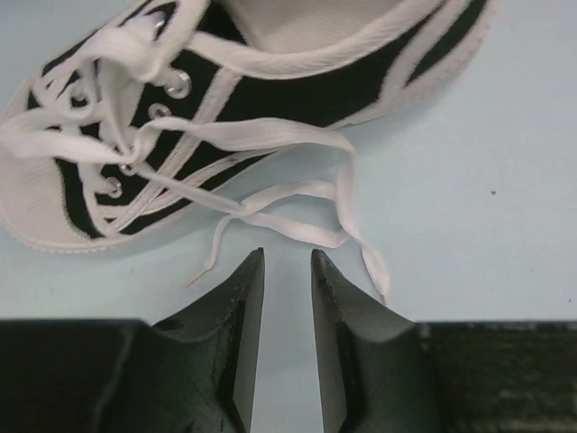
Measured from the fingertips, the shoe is 3 inches away.
